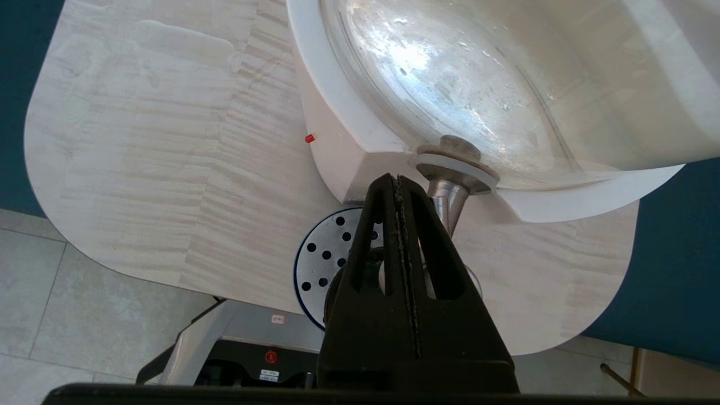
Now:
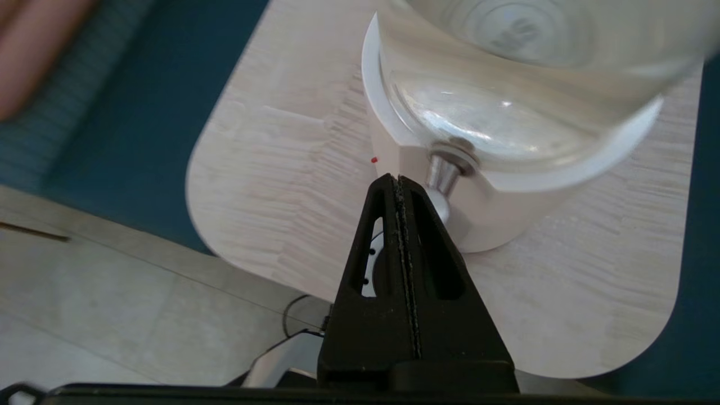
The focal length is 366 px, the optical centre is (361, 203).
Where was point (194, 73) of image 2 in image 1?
out of view
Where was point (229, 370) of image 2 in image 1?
[151, 340]
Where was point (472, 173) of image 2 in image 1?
[486, 192]
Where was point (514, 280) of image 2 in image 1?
[475, 257]
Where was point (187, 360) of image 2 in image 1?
[97, 337]
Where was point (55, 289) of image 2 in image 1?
out of view
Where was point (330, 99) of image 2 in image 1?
[232, 30]
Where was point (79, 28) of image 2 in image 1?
out of view
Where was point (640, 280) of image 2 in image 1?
[599, 243]
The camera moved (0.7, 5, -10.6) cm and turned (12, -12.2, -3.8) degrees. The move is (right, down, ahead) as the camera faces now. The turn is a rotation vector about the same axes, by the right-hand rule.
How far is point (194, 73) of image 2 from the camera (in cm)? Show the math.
Same point in image 1: out of view, so can't triangulate
Depth ≈ 94.4 cm
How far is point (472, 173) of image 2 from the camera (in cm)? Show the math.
Same point in image 1: (486, 192)
Lens distortion: small
With the camera's turn undone = (486, 192) rotated by (-12, 12.2, 3.8) degrees = (583, 285)
Shift in y = 285 - 173 = 112 px
Pixels from centre = 285 - 203 = 82 px
Depth = (focal length × move down - pixels from centre × move ahead) / shift = (366 × 5 - 82 × (-10.6)) / 112 = (1830 - (-869.2)) / 112 = 2699.2 / 112 = 24.1 cm
